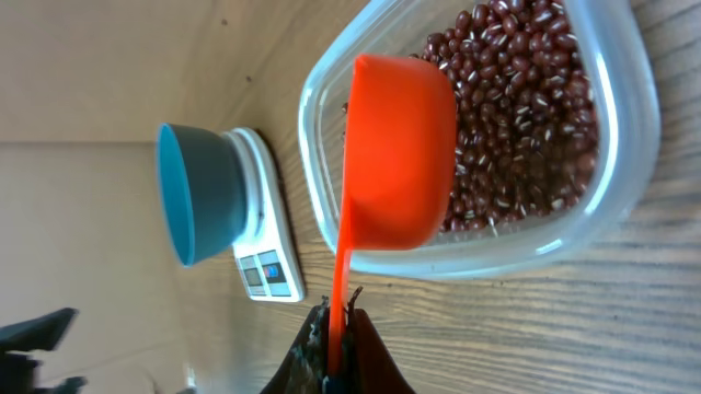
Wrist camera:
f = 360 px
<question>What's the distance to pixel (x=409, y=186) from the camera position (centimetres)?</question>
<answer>9.2 centimetres, roughly.</answer>
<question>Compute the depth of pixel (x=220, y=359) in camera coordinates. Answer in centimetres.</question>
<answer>About 74.5 centimetres from the camera.</answer>
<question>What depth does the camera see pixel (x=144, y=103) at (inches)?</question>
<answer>Roughly 32.3 inches from the viewpoint.</answer>
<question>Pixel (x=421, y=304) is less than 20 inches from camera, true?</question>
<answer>yes</answer>
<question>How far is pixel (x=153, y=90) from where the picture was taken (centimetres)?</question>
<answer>The depth is 76.4 centimetres.</answer>
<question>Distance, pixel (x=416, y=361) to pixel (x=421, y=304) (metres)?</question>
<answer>Around 0.047 metres, point to point.</answer>
